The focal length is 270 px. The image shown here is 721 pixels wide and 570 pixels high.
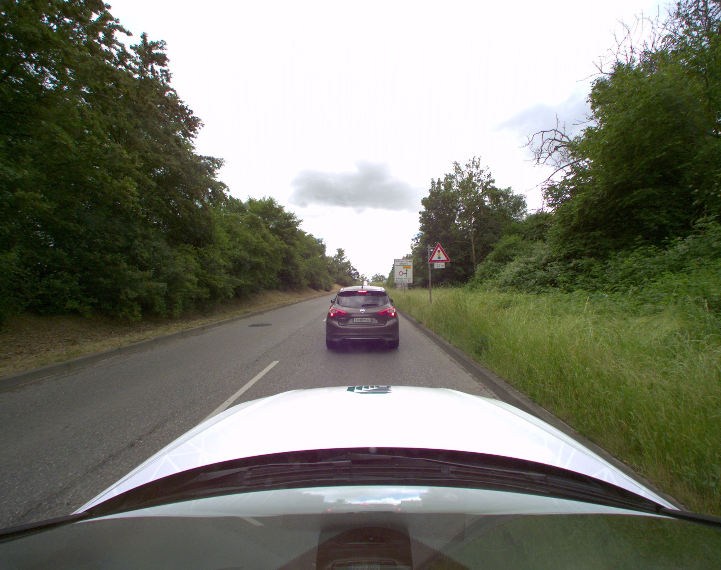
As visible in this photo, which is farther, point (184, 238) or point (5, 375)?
point (184, 238)

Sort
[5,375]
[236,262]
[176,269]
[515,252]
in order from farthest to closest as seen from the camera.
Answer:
[515,252]
[236,262]
[176,269]
[5,375]

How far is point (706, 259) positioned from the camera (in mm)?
7514

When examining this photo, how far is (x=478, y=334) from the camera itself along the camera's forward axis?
493 centimetres

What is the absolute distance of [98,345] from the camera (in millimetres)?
6174

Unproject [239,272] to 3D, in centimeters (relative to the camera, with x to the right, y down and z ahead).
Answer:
(-688, -59, 1470)

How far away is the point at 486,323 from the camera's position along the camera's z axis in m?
5.10

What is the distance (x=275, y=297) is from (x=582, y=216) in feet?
68.1

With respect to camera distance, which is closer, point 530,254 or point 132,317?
point 132,317

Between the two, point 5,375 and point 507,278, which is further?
point 507,278

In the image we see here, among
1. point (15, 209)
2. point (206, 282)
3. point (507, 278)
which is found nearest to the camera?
point (15, 209)

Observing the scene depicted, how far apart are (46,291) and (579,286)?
18057mm

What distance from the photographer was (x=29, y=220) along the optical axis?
6147 millimetres

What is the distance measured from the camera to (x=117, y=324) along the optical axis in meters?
8.11

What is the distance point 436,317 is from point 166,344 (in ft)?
24.6

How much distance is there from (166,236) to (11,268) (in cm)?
600

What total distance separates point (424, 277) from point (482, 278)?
12.6m

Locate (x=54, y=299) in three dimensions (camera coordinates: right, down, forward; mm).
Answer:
(-8095, 409, 7032)

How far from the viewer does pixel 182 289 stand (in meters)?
9.78

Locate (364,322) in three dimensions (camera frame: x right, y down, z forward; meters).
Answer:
(-0.03, 0.87, 6.14)

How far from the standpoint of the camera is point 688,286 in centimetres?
597

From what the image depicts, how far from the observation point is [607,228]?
1277 cm

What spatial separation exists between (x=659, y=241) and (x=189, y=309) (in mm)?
19457
